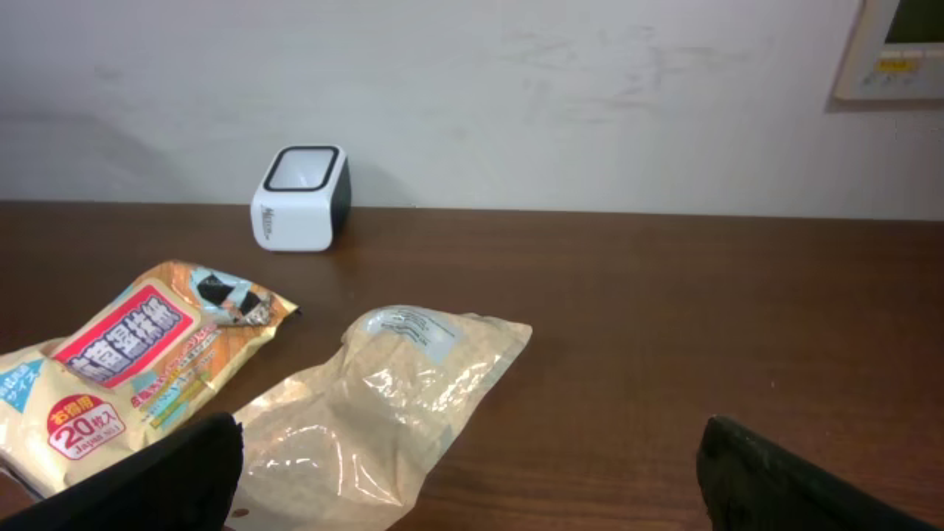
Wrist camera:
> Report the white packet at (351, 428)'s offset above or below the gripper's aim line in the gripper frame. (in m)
0.122 metres down
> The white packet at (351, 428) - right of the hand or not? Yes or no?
no
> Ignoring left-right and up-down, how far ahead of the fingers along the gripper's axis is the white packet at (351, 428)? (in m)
0.131 metres
